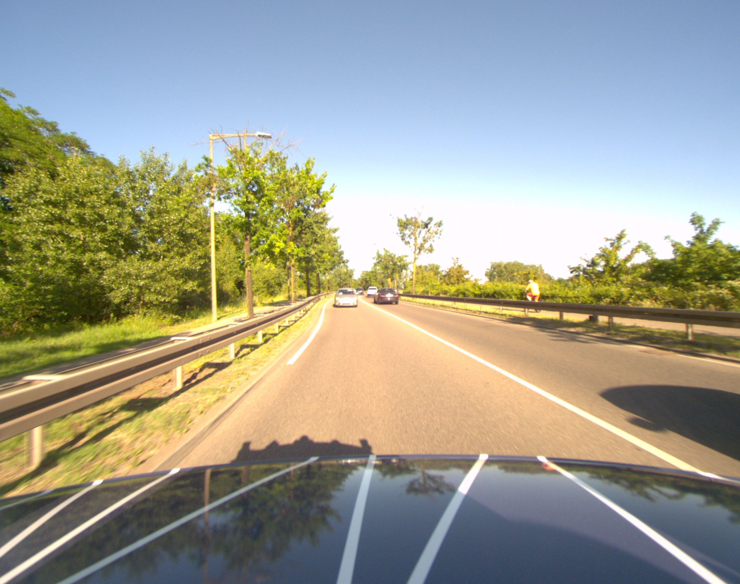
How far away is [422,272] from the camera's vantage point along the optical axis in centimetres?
6699

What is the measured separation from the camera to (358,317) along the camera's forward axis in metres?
16.7

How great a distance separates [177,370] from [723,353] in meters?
9.26

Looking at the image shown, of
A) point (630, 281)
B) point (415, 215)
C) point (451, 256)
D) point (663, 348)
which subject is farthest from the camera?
point (451, 256)

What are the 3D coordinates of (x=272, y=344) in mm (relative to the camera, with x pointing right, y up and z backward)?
(-2597, -1398, -8830)

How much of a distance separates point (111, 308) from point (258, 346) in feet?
27.9

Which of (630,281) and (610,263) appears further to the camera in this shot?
(610,263)

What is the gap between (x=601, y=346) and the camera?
8087 millimetres

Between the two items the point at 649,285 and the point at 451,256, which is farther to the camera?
the point at 451,256

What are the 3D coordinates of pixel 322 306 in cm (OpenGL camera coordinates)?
(-385, -113, -2666)

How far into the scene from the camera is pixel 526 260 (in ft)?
96.0

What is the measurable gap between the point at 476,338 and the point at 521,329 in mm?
2353

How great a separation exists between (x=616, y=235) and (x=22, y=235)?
86.0 ft

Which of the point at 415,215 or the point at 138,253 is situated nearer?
the point at 138,253

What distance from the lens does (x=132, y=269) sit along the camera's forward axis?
11932mm

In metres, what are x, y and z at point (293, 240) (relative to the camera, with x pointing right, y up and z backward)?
(-4.93, 3.35, -21.34)

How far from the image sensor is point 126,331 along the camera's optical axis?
10873 mm

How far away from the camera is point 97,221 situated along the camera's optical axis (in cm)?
1232

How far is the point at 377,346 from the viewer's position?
8.89 meters

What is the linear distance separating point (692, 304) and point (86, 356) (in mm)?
17767

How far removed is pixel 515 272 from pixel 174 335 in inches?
1073

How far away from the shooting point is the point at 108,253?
16.0 metres

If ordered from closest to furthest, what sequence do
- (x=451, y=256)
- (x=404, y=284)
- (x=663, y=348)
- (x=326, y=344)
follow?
(x=663, y=348), (x=326, y=344), (x=451, y=256), (x=404, y=284)
